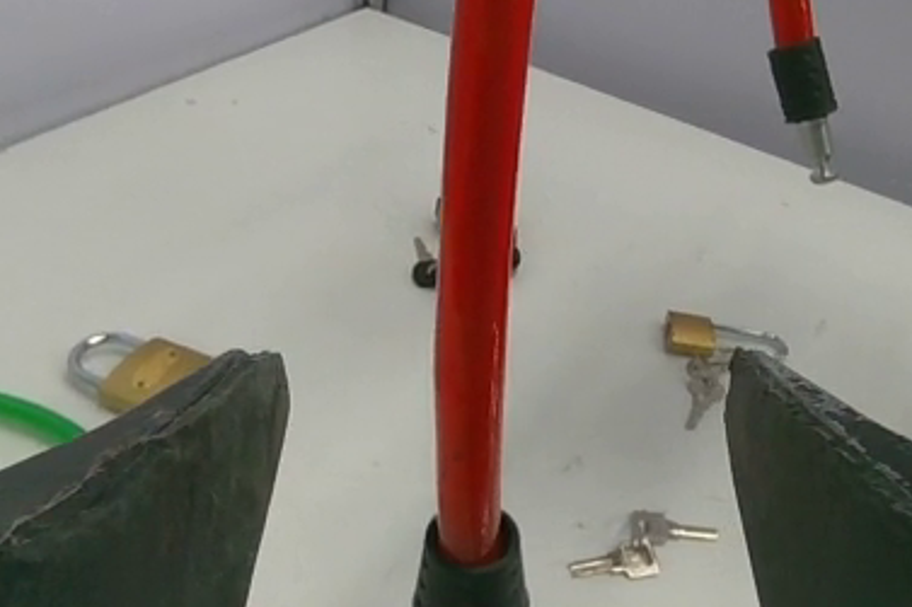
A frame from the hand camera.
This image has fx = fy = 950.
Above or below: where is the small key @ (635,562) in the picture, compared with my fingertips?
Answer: below
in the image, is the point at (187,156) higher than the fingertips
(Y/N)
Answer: Y
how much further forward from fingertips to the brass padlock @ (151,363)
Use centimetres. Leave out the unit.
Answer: 18.3
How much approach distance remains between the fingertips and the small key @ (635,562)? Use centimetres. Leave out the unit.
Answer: 9.0
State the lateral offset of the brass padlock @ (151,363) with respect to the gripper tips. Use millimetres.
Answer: 180 left
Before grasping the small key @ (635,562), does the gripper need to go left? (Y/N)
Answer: N
